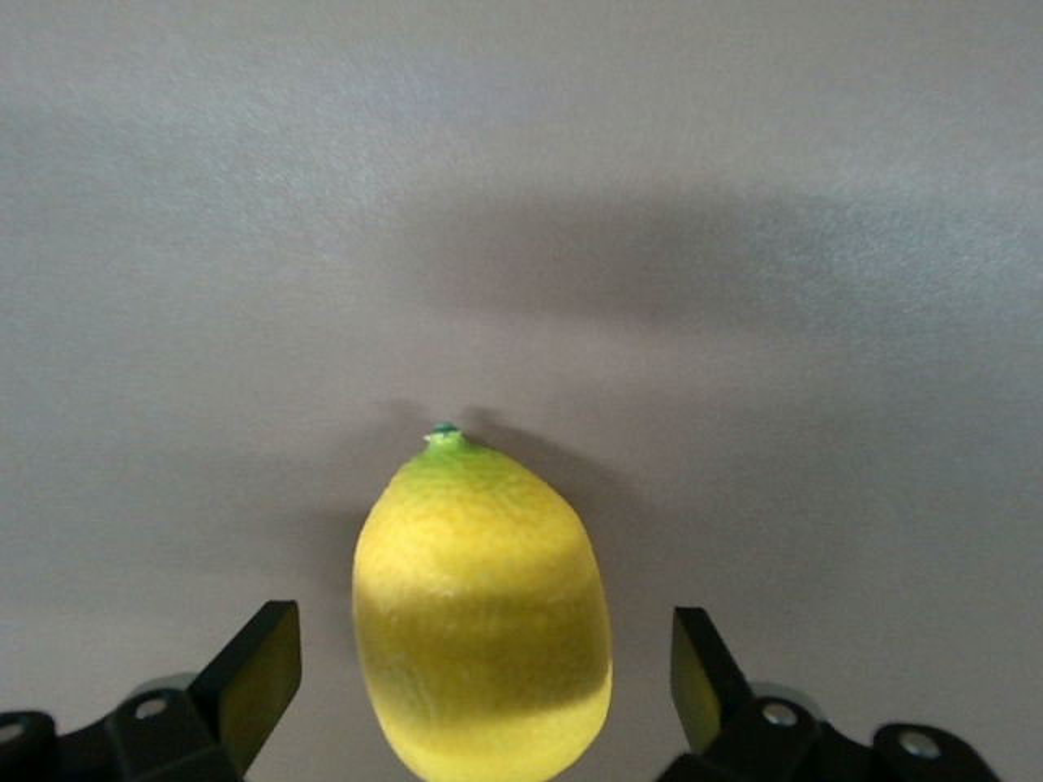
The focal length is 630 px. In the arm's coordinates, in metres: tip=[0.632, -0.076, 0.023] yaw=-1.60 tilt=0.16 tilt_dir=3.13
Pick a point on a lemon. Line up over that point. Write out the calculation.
Lemon: at (476, 579)
Where the gripper would land: (487, 636)
Offset right in the image ≈ 0.000 m
Offset up in the image ≈ 0.029 m
Image right, in the arm's axes = (cos(yaw), sin(yaw)) = (cos(-1.60), sin(-1.60)) = (-0.029, -1.000)
Image up, in the arm's axes = (-sin(yaw), cos(yaw)) = (1.000, -0.029)
Move = offset right · image right + offset up · image up = 0.000 · (-0.029, -1.000) + 0.029 · (1.000, -0.029) = (0.029, -0.001) m
Goal = tip + move = (0.632, -0.076) + (0.029, -0.001) = (0.661, -0.077) m
Distance to move = √(0.029² + (-0.001)²) = 0.029 m
Lined up to begin with (within 0.02 m)? 0.029 ≥ 0.02, so no
